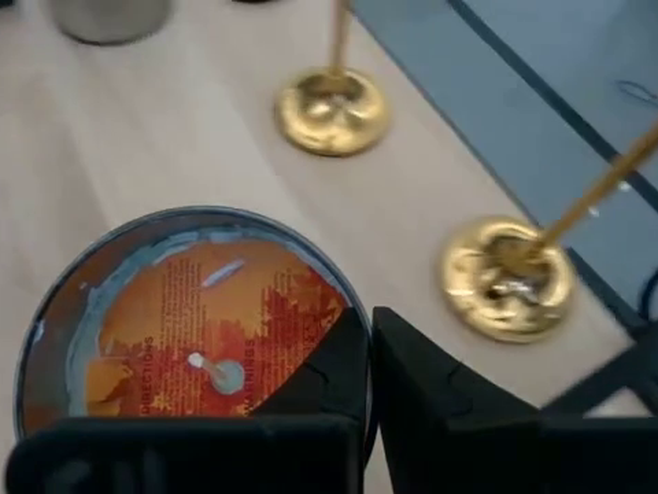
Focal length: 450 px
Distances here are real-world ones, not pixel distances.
straight-line distance the spot at pixel (470,339) to the spot at pixel (385,136) - 12 cm.
depth at the spot at pixel (470,339) - 21 cm.
the spot at pixel (385,136) distance to camera - 26 cm.
depth at the spot at pixel (335,383) - 7 cm.
